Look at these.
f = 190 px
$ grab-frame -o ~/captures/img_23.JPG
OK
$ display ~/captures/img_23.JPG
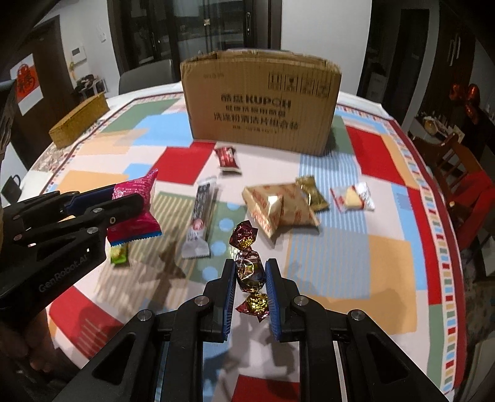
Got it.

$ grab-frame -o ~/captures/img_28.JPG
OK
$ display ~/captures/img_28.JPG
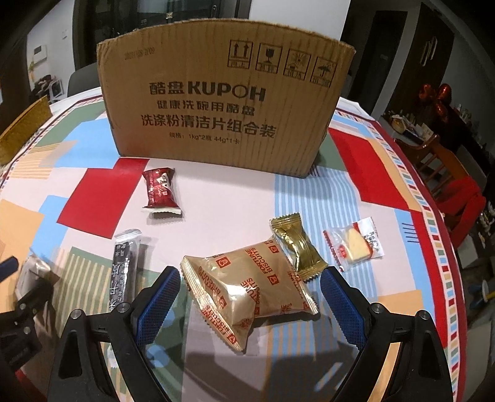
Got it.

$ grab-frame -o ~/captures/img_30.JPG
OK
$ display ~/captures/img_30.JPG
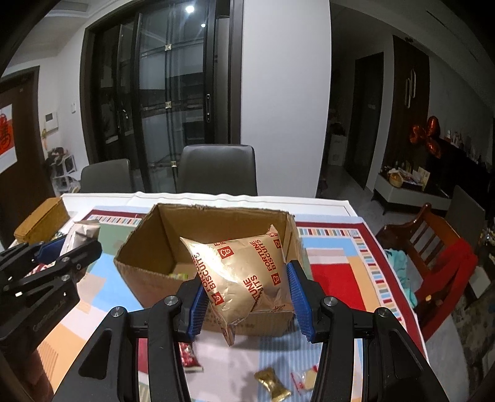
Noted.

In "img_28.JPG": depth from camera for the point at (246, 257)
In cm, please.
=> around 10.9 cm
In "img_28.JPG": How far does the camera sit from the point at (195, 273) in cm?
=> around 10.7 cm
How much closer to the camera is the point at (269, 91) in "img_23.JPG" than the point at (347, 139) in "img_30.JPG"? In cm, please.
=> 269.2 cm
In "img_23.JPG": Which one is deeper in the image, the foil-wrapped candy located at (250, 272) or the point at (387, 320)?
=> the point at (387, 320)
